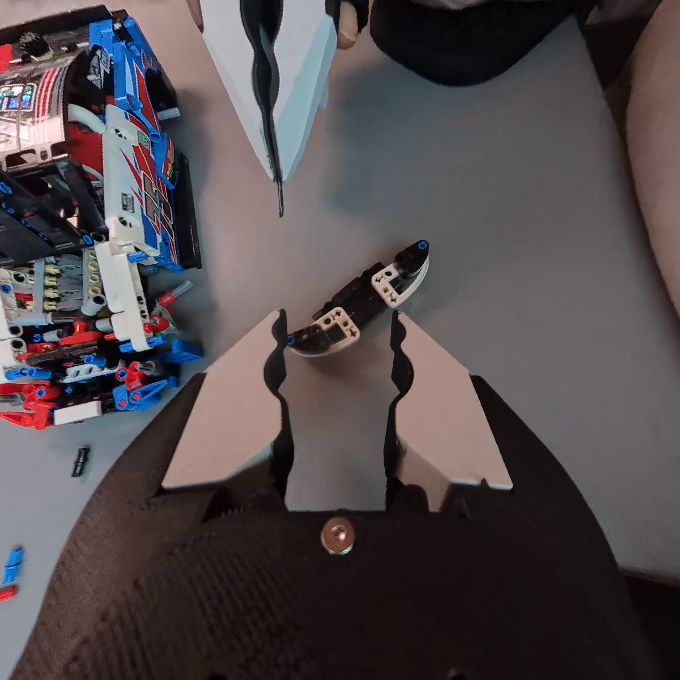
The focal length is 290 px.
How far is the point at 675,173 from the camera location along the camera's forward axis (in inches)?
6.17

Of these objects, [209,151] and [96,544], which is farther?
[209,151]

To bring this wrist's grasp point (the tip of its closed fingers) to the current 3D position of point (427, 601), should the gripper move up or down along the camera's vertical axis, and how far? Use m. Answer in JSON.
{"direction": "down", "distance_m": 0.054}

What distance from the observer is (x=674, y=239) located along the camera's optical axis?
0.516ft

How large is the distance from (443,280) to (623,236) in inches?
4.62

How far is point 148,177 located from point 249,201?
0.206 feet

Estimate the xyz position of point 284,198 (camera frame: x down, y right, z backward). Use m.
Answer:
(-0.103, -0.041, -0.209)

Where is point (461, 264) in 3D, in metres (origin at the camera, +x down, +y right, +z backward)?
(-0.050, 0.079, -0.187)

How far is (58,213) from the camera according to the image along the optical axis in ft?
0.472

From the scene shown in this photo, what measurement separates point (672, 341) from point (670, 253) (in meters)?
0.050

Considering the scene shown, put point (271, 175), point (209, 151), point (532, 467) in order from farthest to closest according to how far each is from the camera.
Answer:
point (209, 151)
point (271, 175)
point (532, 467)

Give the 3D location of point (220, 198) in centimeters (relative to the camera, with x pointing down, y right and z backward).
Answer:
(-10.6, -9.0, -21.3)

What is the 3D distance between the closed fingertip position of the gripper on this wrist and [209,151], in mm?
183

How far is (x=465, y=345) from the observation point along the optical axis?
0.174 m

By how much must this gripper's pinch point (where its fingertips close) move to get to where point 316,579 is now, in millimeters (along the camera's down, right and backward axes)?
(52, -4, 108)

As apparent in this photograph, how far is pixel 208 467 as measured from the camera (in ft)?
0.212

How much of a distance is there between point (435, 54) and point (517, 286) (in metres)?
0.183

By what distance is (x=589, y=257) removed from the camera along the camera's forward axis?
18.1 cm

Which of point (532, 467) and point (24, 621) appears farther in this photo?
point (24, 621)

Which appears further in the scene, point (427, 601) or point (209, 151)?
point (209, 151)

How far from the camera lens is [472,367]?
0.171m

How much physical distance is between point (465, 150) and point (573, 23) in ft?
0.481

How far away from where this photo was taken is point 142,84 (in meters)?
0.188

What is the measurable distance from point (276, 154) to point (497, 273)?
0.484 ft

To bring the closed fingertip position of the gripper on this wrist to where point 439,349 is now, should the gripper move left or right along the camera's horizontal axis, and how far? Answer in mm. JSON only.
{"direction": "right", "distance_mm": 37}

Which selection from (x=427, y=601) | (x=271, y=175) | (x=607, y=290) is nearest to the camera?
(x=427, y=601)

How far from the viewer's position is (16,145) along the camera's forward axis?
0.475 feet
